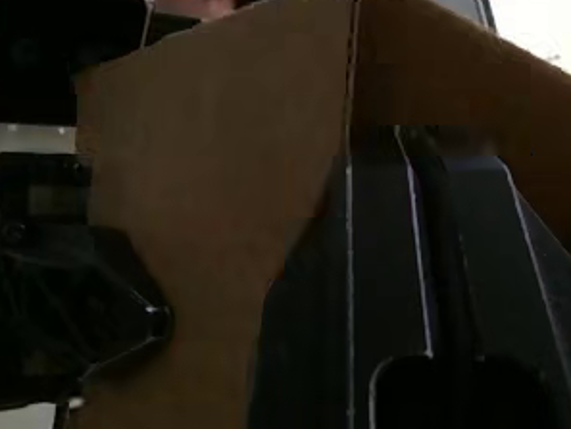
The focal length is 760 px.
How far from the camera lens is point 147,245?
153 mm

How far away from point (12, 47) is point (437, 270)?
0.532ft

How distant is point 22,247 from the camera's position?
182mm

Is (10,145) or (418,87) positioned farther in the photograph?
(10,145)

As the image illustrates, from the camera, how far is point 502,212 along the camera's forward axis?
0.241 feet

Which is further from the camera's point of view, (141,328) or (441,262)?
(141,328)

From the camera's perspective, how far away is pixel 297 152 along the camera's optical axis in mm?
102

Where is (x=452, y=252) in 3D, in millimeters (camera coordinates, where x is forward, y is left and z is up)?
(69, -15, -4)

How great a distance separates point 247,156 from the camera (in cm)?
11.5

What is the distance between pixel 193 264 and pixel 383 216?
0.064m

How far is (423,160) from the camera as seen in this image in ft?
0.277

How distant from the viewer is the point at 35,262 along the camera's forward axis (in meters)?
0.169

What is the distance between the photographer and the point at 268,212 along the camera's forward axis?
10.9cm

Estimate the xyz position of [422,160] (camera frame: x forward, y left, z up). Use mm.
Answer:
(85, -15, 6)

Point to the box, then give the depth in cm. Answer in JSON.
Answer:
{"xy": [233, 166], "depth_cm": 11.9}

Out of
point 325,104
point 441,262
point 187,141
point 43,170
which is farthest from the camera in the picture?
point 43,170

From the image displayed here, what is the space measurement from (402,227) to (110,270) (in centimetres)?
8.7

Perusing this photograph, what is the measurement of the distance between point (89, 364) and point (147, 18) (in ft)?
0.335
